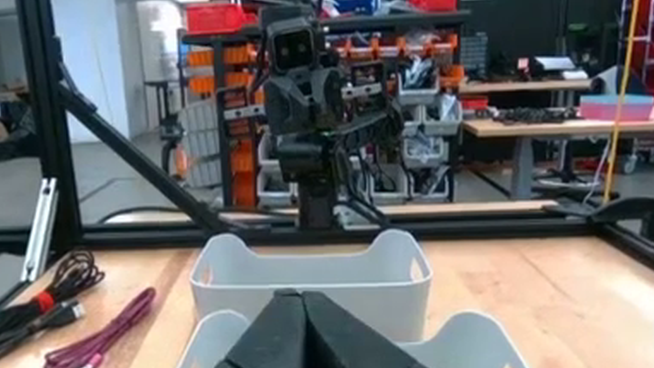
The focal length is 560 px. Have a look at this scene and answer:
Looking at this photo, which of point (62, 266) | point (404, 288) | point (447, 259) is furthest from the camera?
point (447, 259)

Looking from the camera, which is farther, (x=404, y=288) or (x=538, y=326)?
(x=538, y=326)

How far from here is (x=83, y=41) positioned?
4.687 m

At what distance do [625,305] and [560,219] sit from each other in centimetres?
23.6

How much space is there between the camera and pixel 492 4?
14.226 ft

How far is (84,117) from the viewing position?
2.383 feet

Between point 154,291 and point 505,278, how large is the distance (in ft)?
1.305

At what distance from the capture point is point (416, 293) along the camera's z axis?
17.81 inches

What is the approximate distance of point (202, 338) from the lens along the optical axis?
1.216 ft

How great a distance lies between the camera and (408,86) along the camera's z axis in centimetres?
227.9

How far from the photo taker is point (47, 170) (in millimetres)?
730

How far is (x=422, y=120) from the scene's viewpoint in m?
2.268

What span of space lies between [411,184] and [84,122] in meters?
1.819

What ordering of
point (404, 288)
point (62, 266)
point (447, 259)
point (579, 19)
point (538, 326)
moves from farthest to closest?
point (579, 19)
point (447, 259)
point (62, 266)
point (538, 326)
point (404, 288)

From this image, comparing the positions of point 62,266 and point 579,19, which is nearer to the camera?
point 62,266

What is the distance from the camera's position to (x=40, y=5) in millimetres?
689

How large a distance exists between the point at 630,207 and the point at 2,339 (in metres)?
0.775

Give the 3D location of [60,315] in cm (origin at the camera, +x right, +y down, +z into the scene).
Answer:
(-27.8, 13.8, 53.7)

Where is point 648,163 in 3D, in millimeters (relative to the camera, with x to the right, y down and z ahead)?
(2160, -128, 4127)

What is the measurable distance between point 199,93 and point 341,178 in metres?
2.193

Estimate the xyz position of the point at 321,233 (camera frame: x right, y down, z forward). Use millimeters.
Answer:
(-11, 70, 774)

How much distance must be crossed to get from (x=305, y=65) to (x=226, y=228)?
10.32 inches

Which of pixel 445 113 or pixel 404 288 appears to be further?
pixel 445 113
